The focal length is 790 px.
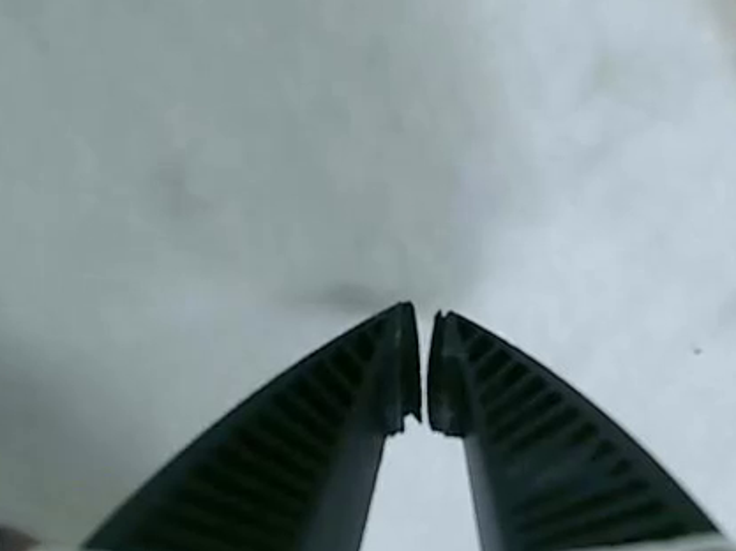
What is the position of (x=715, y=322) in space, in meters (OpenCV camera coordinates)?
(0.059, 0.008, 0.132)

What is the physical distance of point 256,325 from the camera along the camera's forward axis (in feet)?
0.433

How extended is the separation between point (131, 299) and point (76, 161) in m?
0.023

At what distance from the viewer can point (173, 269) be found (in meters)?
0.128

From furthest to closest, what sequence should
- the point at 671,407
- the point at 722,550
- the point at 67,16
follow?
the point at 671,407 > the point at 67,16 > the point at 722,550

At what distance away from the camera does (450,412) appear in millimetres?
116

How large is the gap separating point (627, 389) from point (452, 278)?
38mm

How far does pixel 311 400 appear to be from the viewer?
0.109 m

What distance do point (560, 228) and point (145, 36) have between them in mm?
68

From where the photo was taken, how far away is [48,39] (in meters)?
0.115

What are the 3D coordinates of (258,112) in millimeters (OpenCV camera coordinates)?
(-16, -24, 119)

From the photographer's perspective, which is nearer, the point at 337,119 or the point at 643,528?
the point at 643,528

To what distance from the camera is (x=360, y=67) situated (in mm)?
116

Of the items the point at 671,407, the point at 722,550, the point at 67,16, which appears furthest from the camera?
the point at 671,407

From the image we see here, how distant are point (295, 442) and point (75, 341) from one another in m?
0.050

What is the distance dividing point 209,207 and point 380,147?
0.028 metres

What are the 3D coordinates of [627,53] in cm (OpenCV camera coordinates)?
(3.9, -3.3, 11.5)

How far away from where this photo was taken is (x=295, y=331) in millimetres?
132

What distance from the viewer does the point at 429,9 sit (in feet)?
0.371

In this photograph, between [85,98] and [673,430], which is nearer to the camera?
[85,98]

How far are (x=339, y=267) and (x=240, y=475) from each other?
0.041 m

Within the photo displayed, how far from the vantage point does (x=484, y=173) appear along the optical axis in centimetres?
12.2

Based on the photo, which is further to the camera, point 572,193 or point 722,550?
point 572,193
